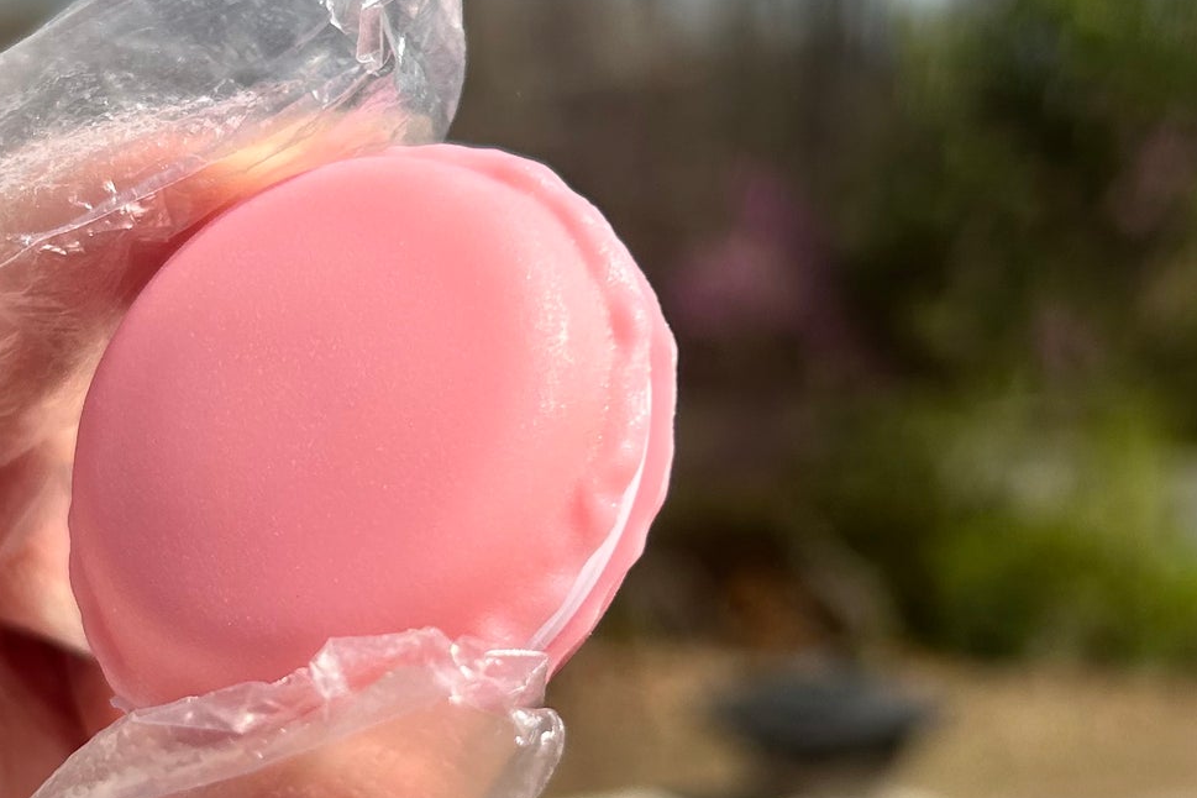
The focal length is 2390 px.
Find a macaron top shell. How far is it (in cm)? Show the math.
Pixel: (369, 424)
Edges: (71, 573), (642, 284)
Span in pixels = √((642 − 71)² + (573 − 284)²) = 640 px
Real span ≈ 4.3 cm
Distance = focal length × real span ÷ span in pixels = 2390 × 4.3 ÷ 640 = 16.1 cm
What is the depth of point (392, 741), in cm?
14.5
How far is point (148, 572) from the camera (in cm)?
16.1
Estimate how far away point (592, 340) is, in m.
0.161
